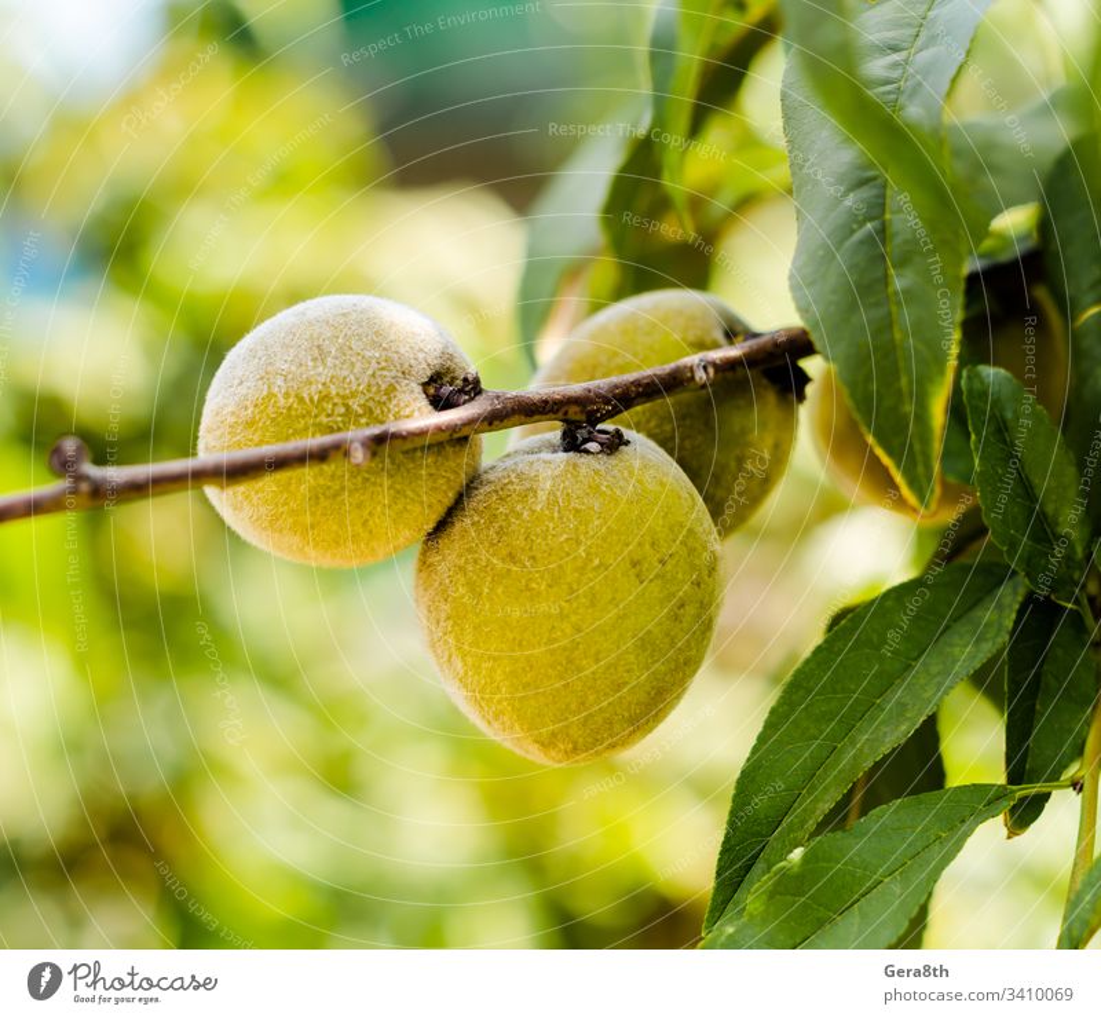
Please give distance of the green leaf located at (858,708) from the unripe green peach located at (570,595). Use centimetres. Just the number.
4.6

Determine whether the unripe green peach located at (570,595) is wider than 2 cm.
yes

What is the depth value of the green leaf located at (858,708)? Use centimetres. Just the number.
24.0

